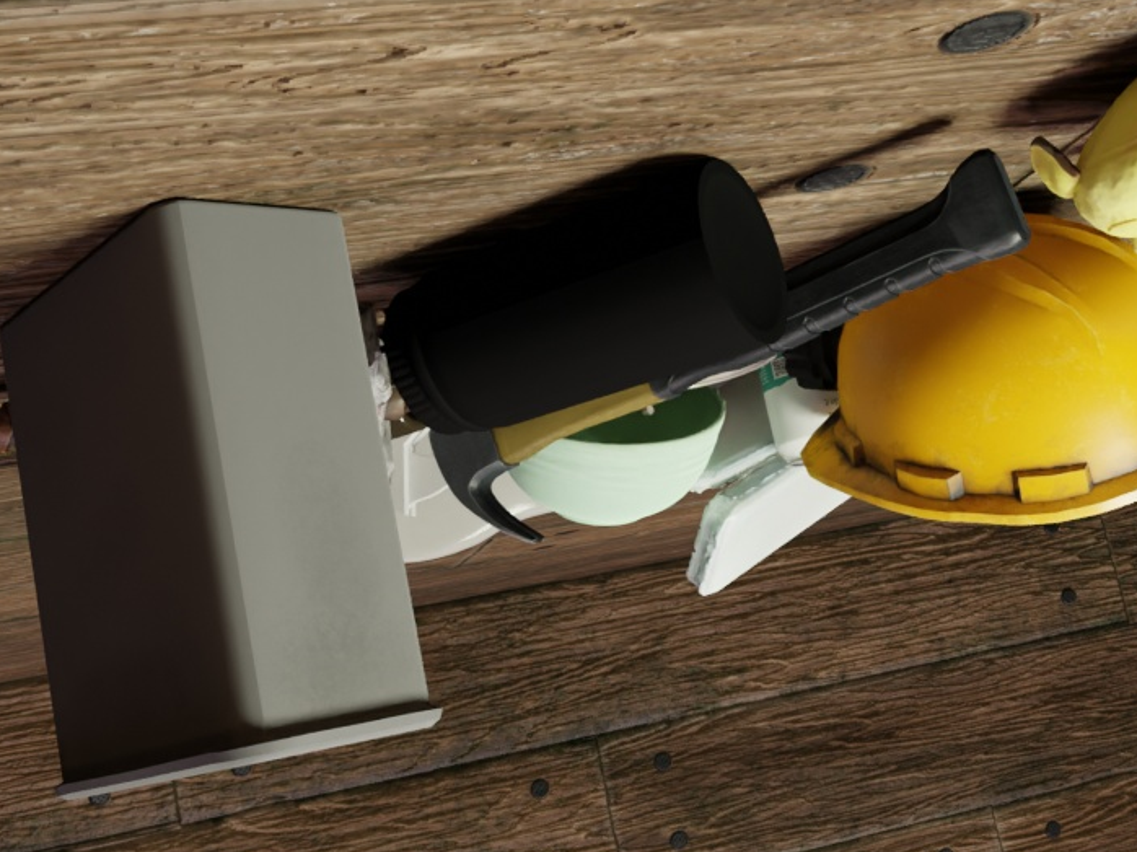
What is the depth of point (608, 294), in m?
0.67
